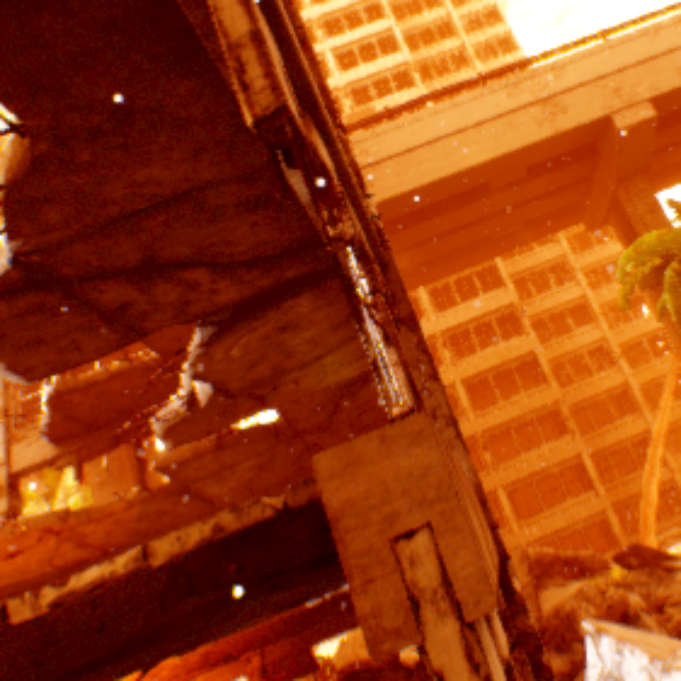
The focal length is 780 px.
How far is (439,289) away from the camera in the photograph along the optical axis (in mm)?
48620

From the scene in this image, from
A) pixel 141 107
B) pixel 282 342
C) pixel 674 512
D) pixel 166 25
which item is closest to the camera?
pixel 166 25

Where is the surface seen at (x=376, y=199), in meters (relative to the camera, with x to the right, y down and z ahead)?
(1.44, -5.44, 28.92)

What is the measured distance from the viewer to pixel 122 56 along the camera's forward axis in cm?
444

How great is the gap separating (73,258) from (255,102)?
371 cm

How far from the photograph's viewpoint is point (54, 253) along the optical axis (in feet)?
21.0

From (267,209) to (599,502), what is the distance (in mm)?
38553

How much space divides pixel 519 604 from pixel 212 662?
11.3 metres

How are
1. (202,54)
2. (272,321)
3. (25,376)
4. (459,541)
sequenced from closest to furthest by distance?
(459,541), (202,54), (25,376), (272,321)

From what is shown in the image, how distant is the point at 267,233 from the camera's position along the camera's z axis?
23.8 feet

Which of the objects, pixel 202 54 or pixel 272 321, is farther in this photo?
pixel 272 321

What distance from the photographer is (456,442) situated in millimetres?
7609

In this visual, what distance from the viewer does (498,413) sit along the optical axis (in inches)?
1705

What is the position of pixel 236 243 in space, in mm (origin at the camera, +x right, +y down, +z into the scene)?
(-922, -941, 7246)

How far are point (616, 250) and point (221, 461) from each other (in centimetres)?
4456

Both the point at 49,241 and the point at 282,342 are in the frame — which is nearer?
the point at 49,241

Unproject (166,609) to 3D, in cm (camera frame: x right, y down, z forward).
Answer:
(-63, 98, 332)

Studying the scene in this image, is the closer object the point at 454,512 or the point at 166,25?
the point at 454,512

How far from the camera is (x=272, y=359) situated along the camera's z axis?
10.5 metres

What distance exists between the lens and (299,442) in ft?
55.3

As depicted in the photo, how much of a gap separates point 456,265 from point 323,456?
36636mm

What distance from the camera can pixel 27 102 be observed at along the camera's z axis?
4563 millimetres

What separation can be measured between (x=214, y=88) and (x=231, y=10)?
4.95 ft
